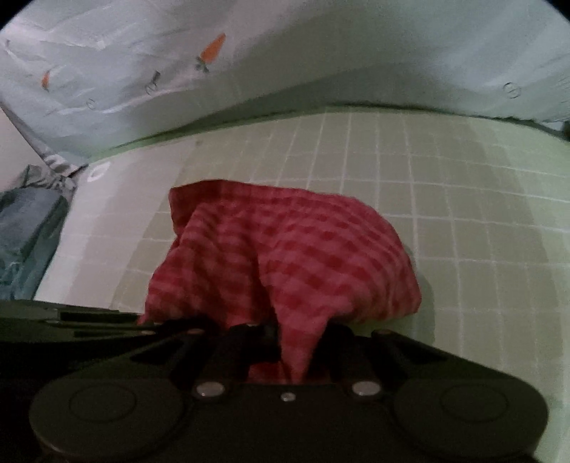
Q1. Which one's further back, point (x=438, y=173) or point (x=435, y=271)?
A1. point (x=438, y=173)

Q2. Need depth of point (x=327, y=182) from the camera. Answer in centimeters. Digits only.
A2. 28.3

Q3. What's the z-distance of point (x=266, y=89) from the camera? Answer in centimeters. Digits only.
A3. 34.9

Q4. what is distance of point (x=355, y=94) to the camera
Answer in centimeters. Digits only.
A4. 34.1

